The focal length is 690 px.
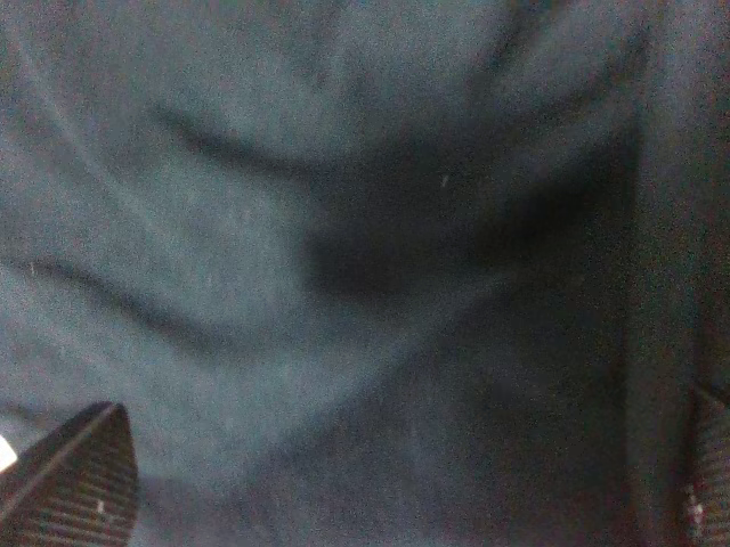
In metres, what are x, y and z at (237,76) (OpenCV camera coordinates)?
(-0.030, -0.046, 0.168)

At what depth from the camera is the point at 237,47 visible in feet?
0.546

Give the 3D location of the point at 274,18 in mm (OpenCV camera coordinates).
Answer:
(-21, -58, 162)

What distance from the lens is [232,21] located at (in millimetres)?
166

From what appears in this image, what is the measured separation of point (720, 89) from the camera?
0.444ft

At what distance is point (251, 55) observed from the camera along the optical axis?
166mm

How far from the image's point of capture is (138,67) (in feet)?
0.577

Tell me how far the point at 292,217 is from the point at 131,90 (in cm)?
5.4

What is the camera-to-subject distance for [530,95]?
14.6cm

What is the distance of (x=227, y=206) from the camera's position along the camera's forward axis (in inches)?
6.83

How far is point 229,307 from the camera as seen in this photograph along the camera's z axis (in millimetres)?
178

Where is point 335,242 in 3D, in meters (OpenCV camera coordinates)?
(-0.007, -0.007, 0.167)

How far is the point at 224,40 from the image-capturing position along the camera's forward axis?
0.548ft
